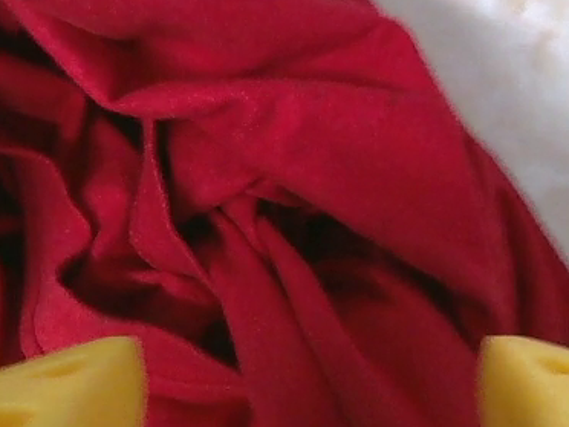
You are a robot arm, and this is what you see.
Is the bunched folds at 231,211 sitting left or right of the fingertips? left
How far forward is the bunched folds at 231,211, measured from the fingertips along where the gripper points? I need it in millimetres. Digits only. 75
